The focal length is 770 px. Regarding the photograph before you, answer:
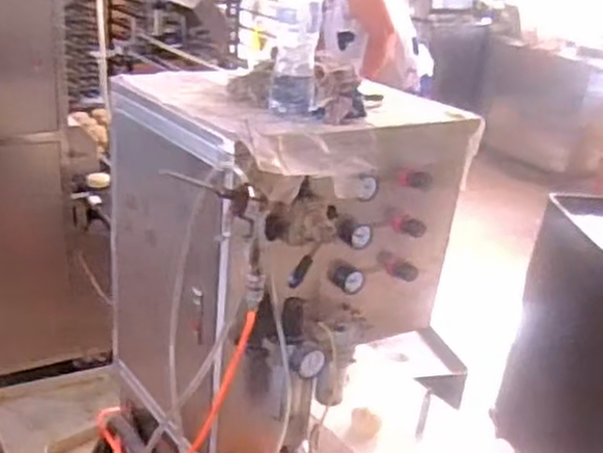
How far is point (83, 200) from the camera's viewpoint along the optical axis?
2638mm

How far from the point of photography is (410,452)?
143.7 cm

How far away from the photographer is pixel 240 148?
104.2 cm

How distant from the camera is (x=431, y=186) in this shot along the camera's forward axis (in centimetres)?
127.3

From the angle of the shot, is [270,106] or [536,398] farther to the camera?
[536,398]

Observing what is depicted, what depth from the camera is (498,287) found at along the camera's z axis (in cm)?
275.7

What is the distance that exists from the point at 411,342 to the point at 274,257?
1665 millimetres

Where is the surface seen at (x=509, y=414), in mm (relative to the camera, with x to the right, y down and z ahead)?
(662, 603, 2504)

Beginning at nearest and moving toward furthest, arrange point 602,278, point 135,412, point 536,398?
point 135,412
point 602,278
point 536,398

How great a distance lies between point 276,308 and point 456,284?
70.10 inches

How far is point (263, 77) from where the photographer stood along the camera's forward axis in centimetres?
126.7

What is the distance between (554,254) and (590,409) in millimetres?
456

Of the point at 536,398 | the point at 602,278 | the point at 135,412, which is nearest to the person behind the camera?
the point at 135,412

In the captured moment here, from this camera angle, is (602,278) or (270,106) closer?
(270,106)

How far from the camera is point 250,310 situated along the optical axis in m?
1.016

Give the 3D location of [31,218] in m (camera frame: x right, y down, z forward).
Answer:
(-0.928, -0.028, 2.602)

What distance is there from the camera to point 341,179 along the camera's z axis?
1.101m

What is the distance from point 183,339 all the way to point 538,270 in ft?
4.710

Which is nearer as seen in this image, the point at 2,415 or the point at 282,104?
the point at 282,104

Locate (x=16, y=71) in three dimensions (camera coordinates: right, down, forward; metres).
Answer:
(-0.859, -0.466, 2.313)

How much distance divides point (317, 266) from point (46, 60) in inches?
56.72

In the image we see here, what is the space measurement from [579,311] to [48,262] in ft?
5.702

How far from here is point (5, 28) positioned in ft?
7.327
